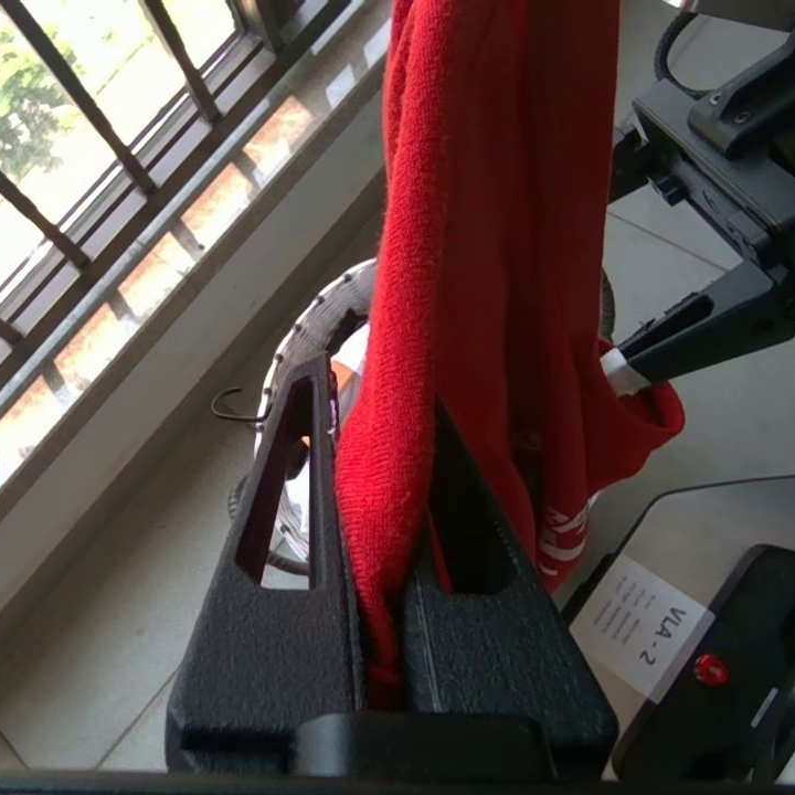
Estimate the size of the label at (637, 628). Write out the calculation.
Actual span ≈ 10.0 cm
Opposite edges: (610, 669), (668, 583)
Apparent span = √((668 − 610)² + (669 − 583)²) = 104 px
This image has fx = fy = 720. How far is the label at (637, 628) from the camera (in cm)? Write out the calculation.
Distance from the camera = focal length × actual span ÷ apparent span = 720 × 10.0 ÷ 104 = 69.2 cm
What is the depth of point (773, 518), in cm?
68.3
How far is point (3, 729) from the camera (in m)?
1.086
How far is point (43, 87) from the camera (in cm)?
77.2
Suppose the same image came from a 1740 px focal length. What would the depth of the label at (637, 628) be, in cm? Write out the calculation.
Distance from the camera = focal length × actual span ÷ apparent span = 1740 × 10.0 ÷ 104 = 167.3 cm
